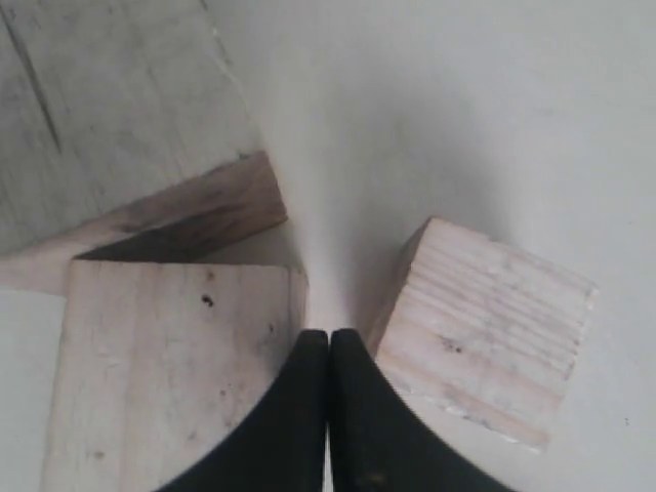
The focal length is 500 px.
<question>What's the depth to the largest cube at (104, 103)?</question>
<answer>About 12.1 cm.</answer>
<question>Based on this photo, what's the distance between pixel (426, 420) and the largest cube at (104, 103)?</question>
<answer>About 14.6 cm.</answer>
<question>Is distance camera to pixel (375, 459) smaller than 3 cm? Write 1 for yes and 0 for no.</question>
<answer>0</answer>
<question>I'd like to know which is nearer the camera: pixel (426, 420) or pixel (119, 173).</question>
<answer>Pixel (119, 173).</answer>
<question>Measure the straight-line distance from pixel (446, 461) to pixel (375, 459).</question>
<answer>About 0.9 cm.</answer>
